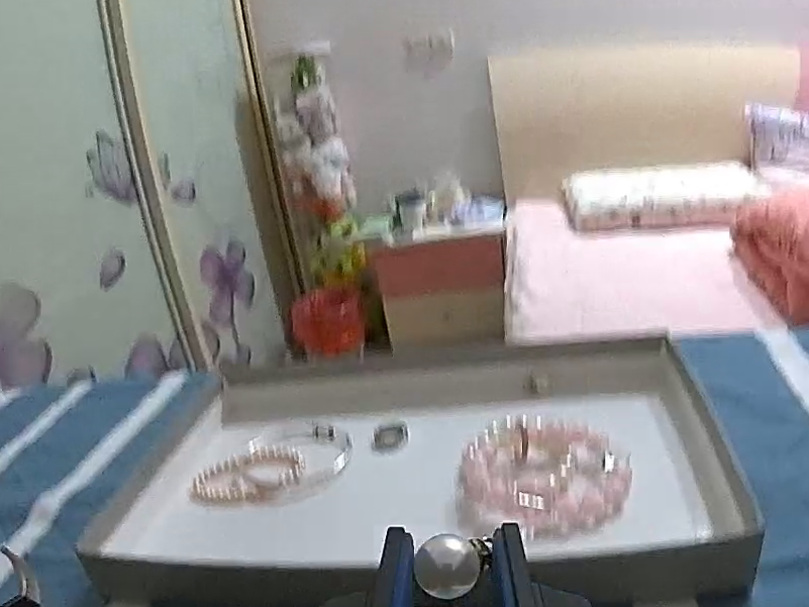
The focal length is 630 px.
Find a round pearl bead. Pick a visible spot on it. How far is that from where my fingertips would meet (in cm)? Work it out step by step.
Where the fingertips would meet: pixel (459, 560), depth ≈ 12.9 cm
Round pearl bead: pixel (441, 565), depth ≈ 12.0 cm
Ahead = object depth - fingertip depth = 12.0 - 12.9 = -0.9 cm
Right of the fingertips ≈ -0.4 cm
Down from the fingertips ≈ -0.2 cm
Straight-line distance = sqrt(ahead^2 + right^2 + down^2) = sqrt((-0.9)^2 + (-0.4)^2 + (-0.2)^2) = 1.0 cm
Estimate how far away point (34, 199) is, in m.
1.091
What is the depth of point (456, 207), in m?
2.153
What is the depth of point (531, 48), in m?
2.033
